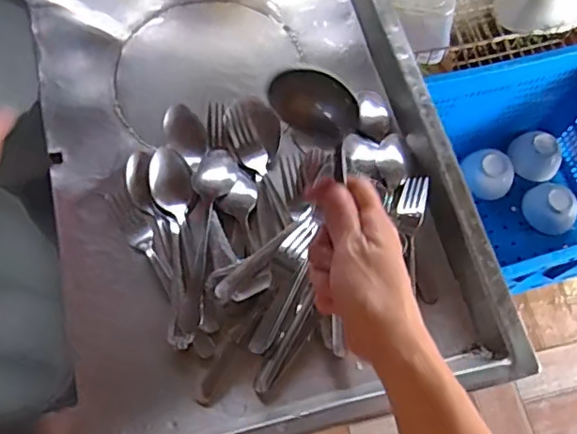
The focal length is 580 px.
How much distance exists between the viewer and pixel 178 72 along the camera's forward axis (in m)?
0.61

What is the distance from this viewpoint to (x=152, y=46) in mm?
619

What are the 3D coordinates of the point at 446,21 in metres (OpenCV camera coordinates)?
(0.244, -0.301, 0.886)

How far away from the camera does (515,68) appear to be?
0.99 meters

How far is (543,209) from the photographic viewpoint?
1.14 metres

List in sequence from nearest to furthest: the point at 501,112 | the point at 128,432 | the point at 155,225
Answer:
the point at 128,432, the point at 155,225, the point at 501,112

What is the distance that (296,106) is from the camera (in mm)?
413

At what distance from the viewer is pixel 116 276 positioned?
527mm

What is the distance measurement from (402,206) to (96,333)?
0.992 ft

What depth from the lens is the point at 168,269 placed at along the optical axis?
53.1 centimetres

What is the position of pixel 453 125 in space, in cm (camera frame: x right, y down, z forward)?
(30.7, -17.1, 107.2)

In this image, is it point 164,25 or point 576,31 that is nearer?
point 164,25

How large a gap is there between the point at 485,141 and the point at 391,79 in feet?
2.18

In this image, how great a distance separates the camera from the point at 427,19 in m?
0.89

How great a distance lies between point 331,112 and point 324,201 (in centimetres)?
6.2

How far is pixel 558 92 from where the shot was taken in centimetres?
110.2

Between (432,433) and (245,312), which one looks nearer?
(432,433)

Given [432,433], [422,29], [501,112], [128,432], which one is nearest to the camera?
[432,433]

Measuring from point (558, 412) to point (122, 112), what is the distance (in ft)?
3.62

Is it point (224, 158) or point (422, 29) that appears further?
point (422, 29)

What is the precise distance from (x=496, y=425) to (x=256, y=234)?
3.071 ft

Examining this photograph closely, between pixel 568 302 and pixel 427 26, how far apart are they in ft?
2.65

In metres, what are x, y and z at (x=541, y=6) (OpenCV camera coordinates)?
(0.406, -0.338, 0.922)
